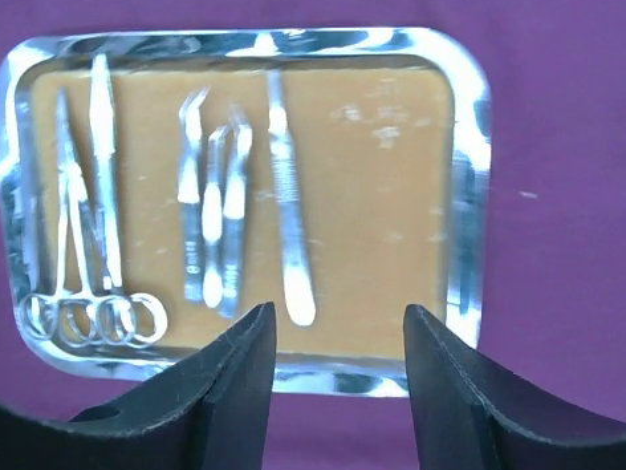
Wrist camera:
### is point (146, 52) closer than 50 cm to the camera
Yes.

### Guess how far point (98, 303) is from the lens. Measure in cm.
30.3 cm, roughly.

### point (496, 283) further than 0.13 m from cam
Yes.

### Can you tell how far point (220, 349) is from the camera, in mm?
Depth: 107 mm.

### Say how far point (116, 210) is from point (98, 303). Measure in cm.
About 5.5 cm, straight-line.

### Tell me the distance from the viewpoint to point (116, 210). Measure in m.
The camera is 0.294 m from point (116, 210).

